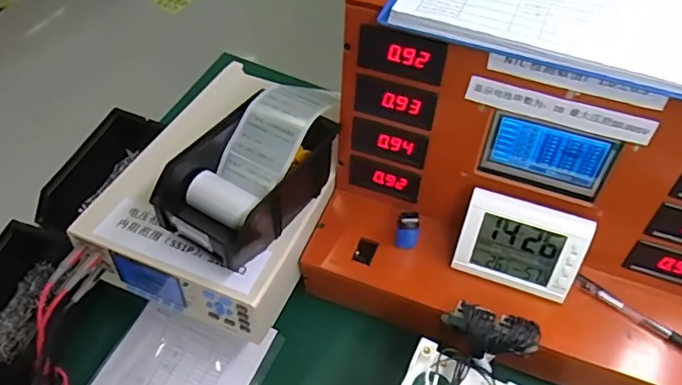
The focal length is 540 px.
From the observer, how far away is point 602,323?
20.97 inches

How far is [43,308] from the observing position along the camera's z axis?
1.716 feet

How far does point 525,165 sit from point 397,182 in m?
0.135

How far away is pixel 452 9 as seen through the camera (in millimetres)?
439

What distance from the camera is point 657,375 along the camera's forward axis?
20.17 inches

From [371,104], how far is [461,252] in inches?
6.75

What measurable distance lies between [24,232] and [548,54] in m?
0.581

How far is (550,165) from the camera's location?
1.649ft

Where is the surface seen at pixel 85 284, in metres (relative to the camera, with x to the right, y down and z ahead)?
(-0.254, 0.091, 0.540)

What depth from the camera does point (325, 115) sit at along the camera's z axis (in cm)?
56.3

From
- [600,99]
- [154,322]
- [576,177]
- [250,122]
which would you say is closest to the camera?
[600,99]

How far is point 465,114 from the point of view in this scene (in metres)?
0.497

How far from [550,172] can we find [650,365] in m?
0.207

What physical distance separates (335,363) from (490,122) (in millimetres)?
302

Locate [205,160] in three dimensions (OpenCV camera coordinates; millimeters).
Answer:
(-137, -32, 549)

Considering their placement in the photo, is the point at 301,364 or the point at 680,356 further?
the point at 301,364

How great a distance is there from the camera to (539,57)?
0.433m

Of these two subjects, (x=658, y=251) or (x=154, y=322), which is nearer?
(x=658, y=251)

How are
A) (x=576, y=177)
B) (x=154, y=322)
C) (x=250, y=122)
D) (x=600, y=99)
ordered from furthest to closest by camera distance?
(x=154, y=322), (x=250, y=122), (x=576, y=177), (x=600, y=99)

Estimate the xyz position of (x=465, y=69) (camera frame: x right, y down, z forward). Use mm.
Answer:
(107, -105, 468)

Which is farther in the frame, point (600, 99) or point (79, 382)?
point (79, 382)

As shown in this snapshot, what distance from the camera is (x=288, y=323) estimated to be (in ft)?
2.024

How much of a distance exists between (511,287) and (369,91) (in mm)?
245
